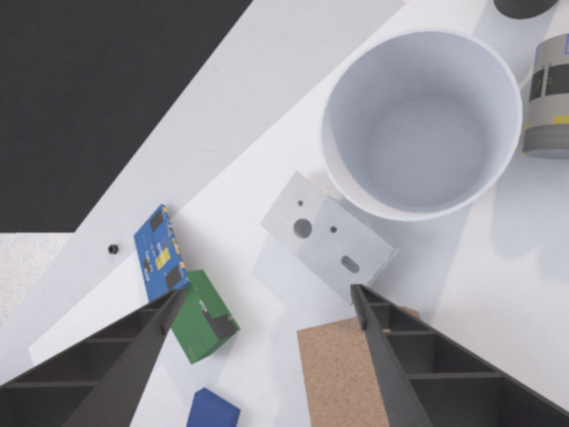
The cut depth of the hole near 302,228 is 15 mm.
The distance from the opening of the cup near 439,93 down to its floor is 72 mm.
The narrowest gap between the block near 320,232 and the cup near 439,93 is 19 mm.
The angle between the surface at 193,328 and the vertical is 90°.
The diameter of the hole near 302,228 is 15 mm.
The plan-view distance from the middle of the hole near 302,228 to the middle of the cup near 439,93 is 96 mm.
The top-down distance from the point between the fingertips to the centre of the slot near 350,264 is 5 mm.
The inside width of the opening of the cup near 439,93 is 92 mm.
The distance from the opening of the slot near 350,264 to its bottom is 7 mm.
